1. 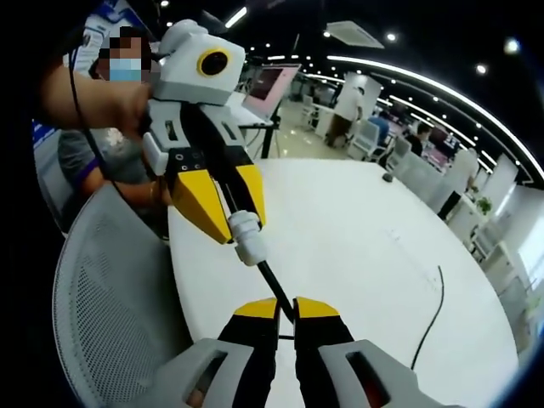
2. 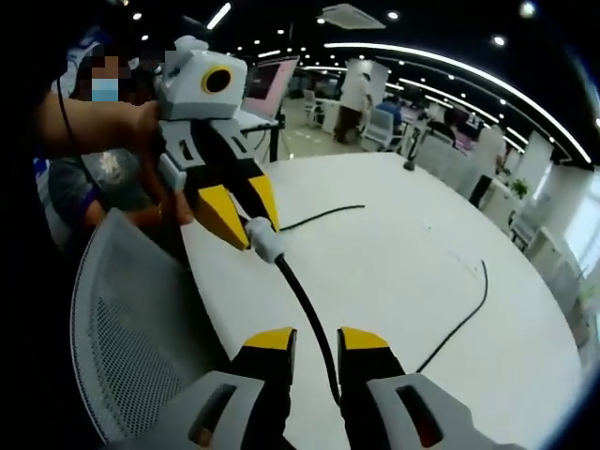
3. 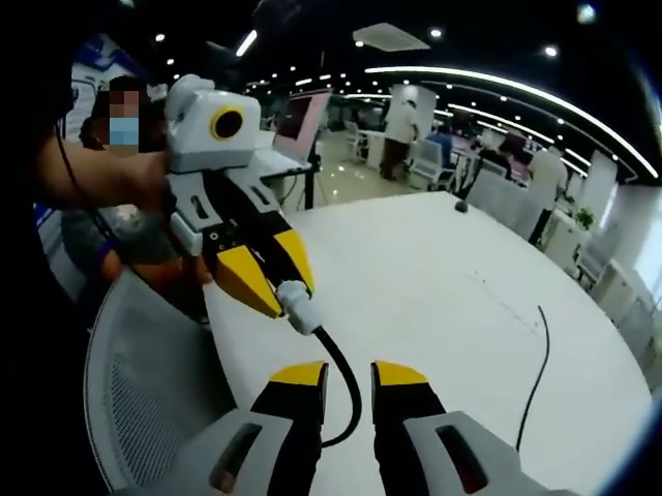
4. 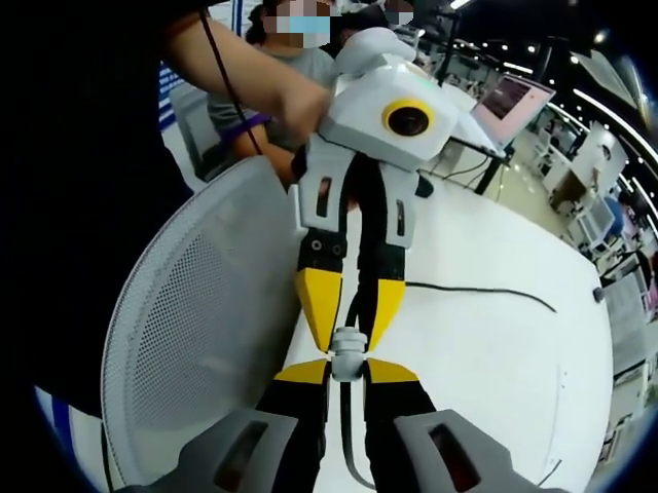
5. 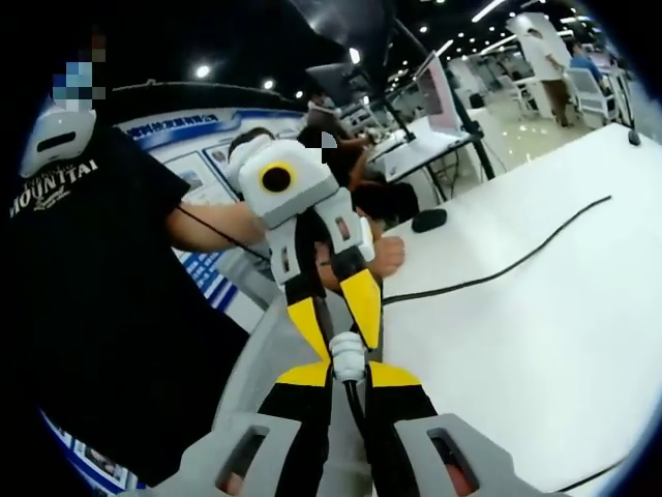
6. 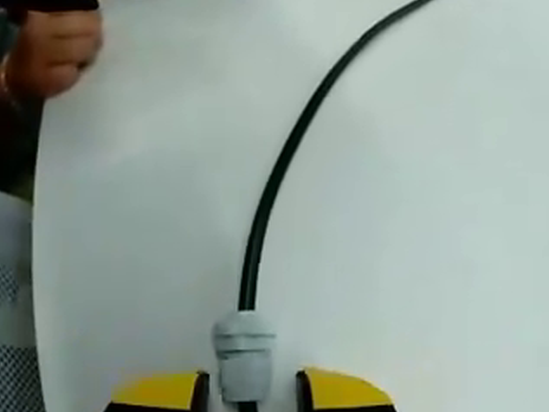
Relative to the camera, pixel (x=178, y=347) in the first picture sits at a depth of 18.7 centimetres.
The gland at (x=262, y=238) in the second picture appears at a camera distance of 12.3 centimetres.
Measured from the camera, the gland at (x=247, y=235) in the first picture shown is 10.2 centimetres away.
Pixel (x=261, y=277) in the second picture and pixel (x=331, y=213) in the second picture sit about 24.8 centimetres from each other.
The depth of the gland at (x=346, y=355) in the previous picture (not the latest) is 11.0 centimetres.
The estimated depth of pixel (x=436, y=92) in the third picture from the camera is 404.4 centimetres.
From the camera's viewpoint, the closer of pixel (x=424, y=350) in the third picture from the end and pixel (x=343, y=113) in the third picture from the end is pixel (x=343, y=113) in the third picture from the end.
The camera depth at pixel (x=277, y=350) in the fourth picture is 28.1 centimetres.
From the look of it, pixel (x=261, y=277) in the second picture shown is 32.4 centimetres from the camera.
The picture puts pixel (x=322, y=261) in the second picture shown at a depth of 37.2 centimetres.
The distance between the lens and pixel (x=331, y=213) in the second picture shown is 49.0 centimetres.
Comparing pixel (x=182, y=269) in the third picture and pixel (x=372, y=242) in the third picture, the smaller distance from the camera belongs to pixel (x=182, y=269) in the third picture.
